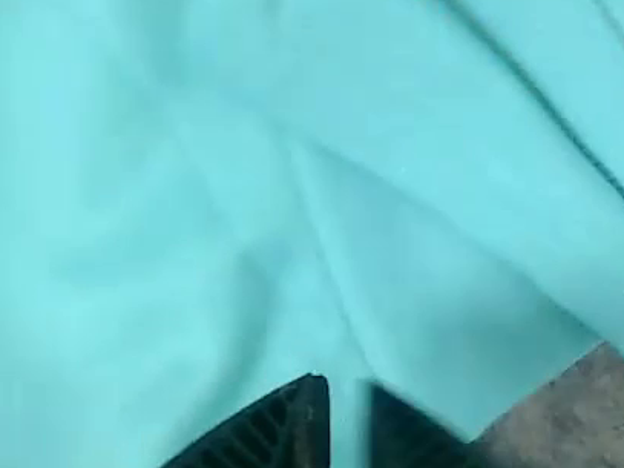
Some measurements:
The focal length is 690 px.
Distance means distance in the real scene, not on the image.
distance from pixel (59,200) to pixel (451,152)? No need to be exact. -> 8 centimeters
how far away is pixel (610,91) from pixel (390,448)
No need to be exact. -> 9 centimeters
Please report the distance between the lens and pixel (59,200). No need to be exact. -> 15 centimeters
